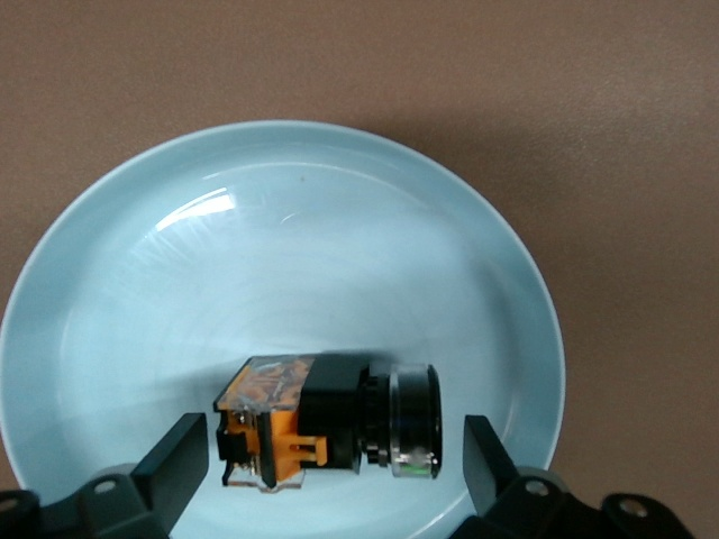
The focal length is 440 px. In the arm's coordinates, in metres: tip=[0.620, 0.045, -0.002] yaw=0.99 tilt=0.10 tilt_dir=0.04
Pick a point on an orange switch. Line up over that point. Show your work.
Orange switch: pixel (327, 425)
Spot straight below the gripper: (335, 434)
Gap right in the image ≈ -0.002 m
Gap up in the image ≈ 0.025 m
Image right, in the arm's axes = (cos(yaw), sin(yaw)) = (cos(0.99), sin(0.99)) = (0.549, 0.836)
Image up, in the arm's axes = (-sin(yaw), cos(yaw)) = (-0.836, 0.549)
Move = gap right × image right + gap up × image up = -0.002 × (0.549, 0.836) + 0.025 × (-0.836, 0.549) = (-0.022, 0.012) m
New position = tip + move = (0.620, 0.045) + (-0.022, 0.012) = (0.598, 0.057) m
Distance to move = √((-0.022)² + 0.012²) = 0.025 m
Lined up before moving (within 0.02 m)? 0.025 ≥ 0.02, so no
